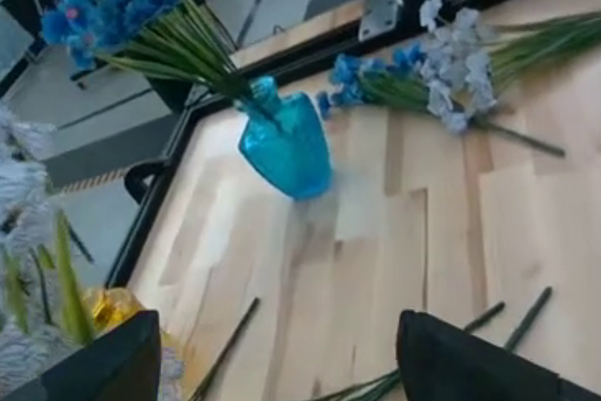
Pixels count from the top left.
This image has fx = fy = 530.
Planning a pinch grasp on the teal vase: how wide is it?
3.4 in
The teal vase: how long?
5.0 in
